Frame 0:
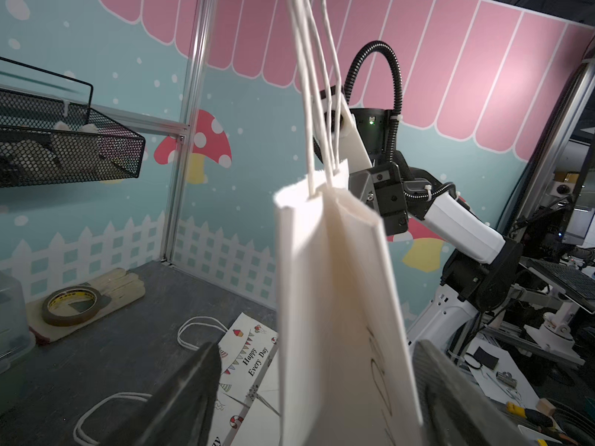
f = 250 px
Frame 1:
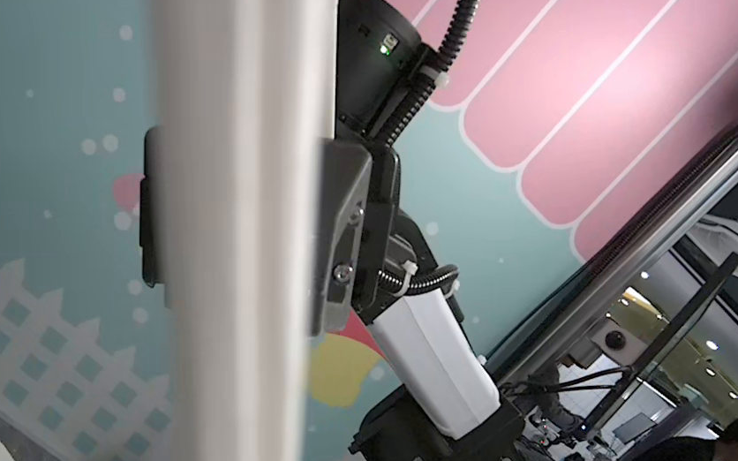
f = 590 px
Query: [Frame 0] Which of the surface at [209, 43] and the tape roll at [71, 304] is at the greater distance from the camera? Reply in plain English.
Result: Looks like the surface at [209, 43].
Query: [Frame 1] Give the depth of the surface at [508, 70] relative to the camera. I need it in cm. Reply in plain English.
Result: Around 77cm.
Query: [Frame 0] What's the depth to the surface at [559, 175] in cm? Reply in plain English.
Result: The depth is 63cm.
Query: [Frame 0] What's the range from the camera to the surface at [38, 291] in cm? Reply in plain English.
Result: The surface at [38, 291] sits about 60cm away.
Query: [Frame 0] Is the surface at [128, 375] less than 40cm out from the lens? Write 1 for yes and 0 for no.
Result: 0
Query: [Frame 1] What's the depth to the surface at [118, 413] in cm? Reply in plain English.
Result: Looks like 76cm.
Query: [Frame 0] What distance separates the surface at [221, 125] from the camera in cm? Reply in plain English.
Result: Maybe 82cm.
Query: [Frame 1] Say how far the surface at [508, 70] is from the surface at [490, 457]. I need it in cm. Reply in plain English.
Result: roughly 43cm
